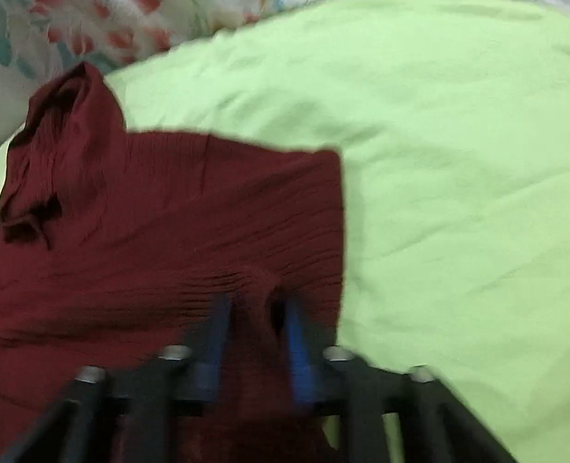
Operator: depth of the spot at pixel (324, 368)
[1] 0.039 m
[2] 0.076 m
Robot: [2] 0.076 m
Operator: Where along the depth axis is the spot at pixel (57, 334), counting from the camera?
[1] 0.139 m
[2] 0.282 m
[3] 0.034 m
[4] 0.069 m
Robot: [1] 0.139 m
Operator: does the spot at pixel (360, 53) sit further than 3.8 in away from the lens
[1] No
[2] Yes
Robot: [2] Yes
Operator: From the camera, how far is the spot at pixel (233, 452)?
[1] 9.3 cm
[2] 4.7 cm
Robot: [1] 9.3 cm
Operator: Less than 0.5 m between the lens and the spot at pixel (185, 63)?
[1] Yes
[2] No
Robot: [1] Yes
